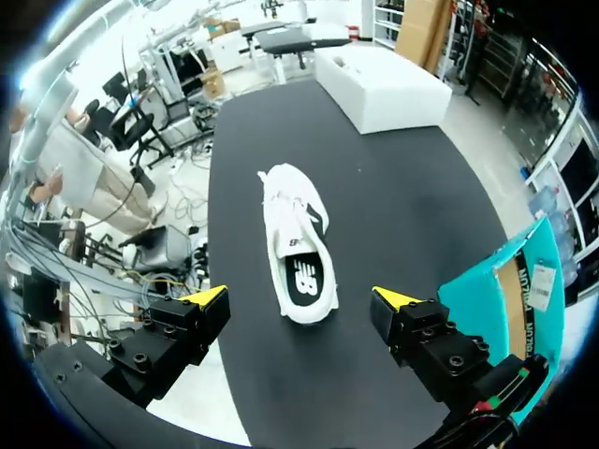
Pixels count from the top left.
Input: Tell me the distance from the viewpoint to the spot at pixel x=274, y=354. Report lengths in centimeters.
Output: About 27.6 cm.
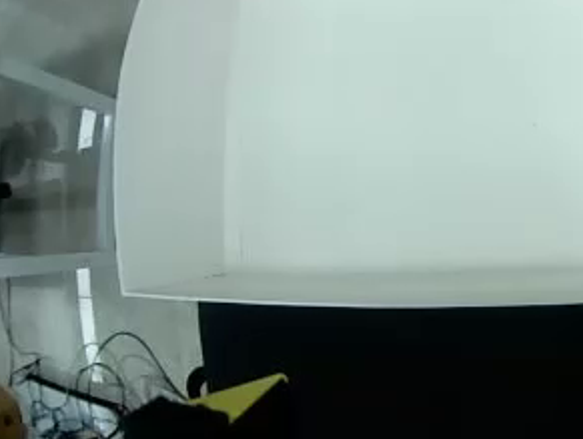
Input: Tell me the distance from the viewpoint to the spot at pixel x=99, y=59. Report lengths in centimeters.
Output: About 156.7 cm.
